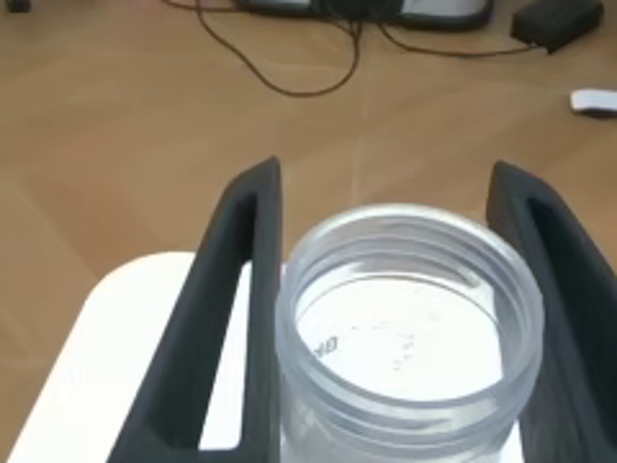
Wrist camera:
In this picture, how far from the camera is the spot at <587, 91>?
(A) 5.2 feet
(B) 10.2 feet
(A) 5.2 feet

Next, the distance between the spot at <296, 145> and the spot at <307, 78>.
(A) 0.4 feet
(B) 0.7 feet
(B) 0.7 feet

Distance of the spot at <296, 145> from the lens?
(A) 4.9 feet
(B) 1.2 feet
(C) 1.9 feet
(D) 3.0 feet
(A) 4.9 feet

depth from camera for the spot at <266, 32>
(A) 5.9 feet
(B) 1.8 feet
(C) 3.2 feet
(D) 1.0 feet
(A) 5.9 feet

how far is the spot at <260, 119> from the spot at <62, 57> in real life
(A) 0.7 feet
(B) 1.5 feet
(B) 1.5 feet

